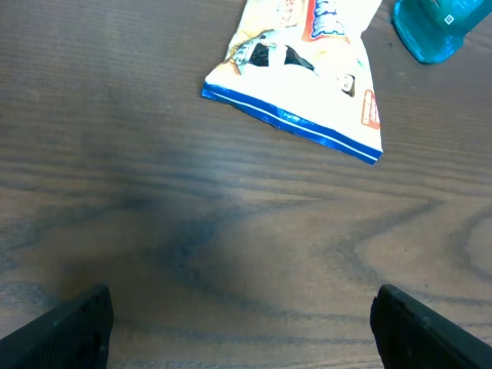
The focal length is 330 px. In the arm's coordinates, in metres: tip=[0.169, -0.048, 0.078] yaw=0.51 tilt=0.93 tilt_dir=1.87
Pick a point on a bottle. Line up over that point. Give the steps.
Bottle: pixel (433, 22)
Where the gripper would land: (188, 320)
Gap right in the image ≈ 0.199 m
Gap up in the image ≈ 0.257 m
Image right, in the arm's axes = (cos(yaw), sin(yaw)) = (cos(0.51), sin(0.51)) = (0.873, 0.488)
Image up, in the arm's axes = (-sin(yaw), cos(yaw)) = (-0.488, 0.873)
Move = gap right × image right + gap up × image up = 0.199 × (0.873, 0.488) + 0.257 × (-0.488, 0.873) = (0.048, 0.321) m
New position = tip + move = (0.169, -0.048) + (0.048, 0.321) = (0.217, 0.273) m
Length of the move = √(0.048² + 0.321²) = 0.325 m
Lined up before the move (within 0.02 m)? 0.325 ≥ 0.02, so no
